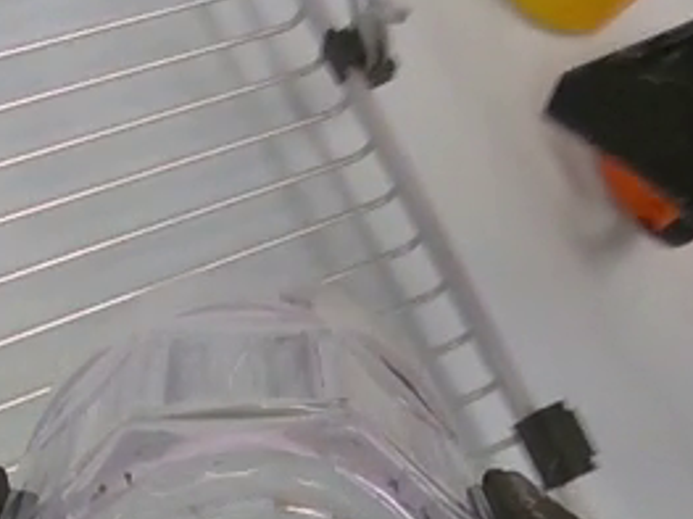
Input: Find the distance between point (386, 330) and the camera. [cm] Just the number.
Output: 48.8
